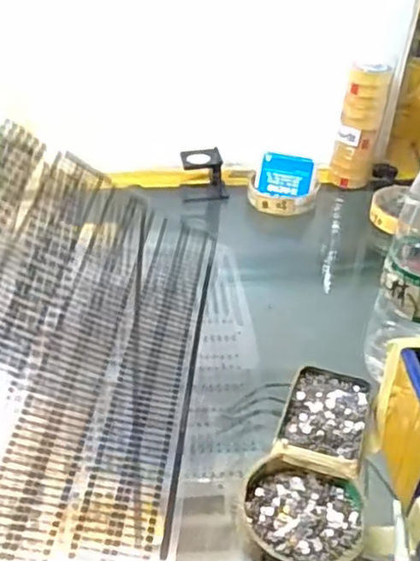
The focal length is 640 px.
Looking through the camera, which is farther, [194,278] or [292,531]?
[194,278]

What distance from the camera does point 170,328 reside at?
559 millimetres

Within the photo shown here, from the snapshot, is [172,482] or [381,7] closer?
[172,482]

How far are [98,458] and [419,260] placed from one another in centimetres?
28.8

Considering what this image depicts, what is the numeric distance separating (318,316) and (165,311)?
0.390 metres

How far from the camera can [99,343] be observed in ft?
1.697

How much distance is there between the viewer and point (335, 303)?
0.914m

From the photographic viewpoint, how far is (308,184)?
740mm

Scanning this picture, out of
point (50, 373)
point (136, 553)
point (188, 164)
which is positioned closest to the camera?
point (136, 553)

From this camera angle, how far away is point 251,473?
42.8 centimetres

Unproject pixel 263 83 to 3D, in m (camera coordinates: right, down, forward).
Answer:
(0.073, -0.271, 0.881)

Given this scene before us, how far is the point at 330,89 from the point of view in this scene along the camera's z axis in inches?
33.90

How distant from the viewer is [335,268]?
0.907m

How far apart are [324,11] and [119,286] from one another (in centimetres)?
50.0

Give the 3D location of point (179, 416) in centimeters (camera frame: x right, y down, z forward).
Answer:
(-2.3, 10.2, 48.8)

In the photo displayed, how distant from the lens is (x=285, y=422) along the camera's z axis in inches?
18.70

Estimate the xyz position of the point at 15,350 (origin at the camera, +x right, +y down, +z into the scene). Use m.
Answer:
(-0.144, 0.052, 0.483)

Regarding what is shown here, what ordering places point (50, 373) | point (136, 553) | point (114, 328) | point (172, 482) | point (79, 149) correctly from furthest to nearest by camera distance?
point (79, 149), point (114, 328), point (50, 373), point (172, 482), point (136, 553)

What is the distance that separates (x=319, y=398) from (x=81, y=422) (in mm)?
178

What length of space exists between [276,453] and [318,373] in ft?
0.320

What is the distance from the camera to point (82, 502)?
0.417 meters

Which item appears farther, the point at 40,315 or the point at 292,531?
the point at 40,315

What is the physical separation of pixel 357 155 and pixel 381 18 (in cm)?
18.5
